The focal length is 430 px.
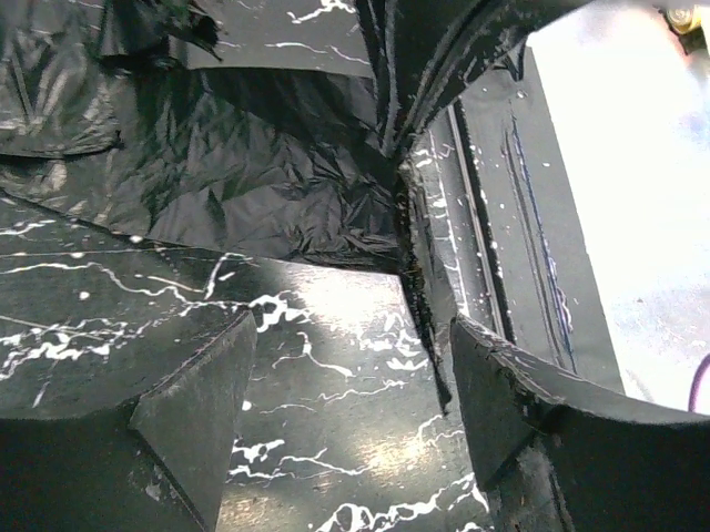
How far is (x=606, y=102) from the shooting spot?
523 mm

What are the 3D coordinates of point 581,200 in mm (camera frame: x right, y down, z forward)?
(243, -76, 464)

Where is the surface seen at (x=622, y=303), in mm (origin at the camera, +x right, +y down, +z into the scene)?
(280, 35, 450)

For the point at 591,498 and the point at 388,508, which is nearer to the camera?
the point at 591,498

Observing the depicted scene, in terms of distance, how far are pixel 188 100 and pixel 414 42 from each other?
25.2 cm

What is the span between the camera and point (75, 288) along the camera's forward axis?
0.273 m

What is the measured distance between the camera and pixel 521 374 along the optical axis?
8.9cm

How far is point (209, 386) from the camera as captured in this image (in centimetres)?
10.4

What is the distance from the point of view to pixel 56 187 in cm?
28.0

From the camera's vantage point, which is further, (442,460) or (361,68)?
(361,68)

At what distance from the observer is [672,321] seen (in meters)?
0.474

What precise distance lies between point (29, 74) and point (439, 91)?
0.299 meters

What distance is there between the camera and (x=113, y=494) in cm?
6.6

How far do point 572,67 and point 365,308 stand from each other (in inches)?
16.18

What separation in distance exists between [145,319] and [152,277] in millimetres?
29

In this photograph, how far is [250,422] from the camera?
293mm

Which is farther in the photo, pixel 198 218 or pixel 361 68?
pixel 361 68

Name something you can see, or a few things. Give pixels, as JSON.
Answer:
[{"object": "trash bags", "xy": [255, 166]}]
